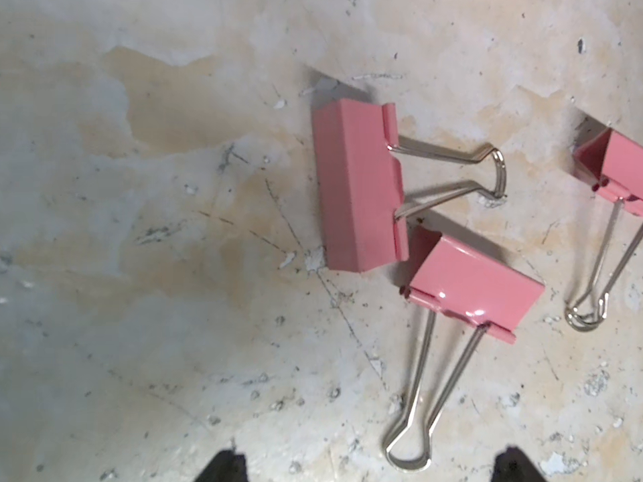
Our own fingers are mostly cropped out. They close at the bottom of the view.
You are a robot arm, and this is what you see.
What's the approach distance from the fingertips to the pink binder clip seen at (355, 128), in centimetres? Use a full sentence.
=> Along the gripper's pointing direction, the pink binder clip seen at (355, 128) lies ahead of the fingertips by 7.5 cm.
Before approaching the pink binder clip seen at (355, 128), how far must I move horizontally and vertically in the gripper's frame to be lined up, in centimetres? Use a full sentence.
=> The in-plane displacement from the gripper axis to the pink binder clip seen at (355, 128) amounts to 0.8 cm left and 4.7 cm up.
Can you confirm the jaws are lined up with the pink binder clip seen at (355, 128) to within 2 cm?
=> no
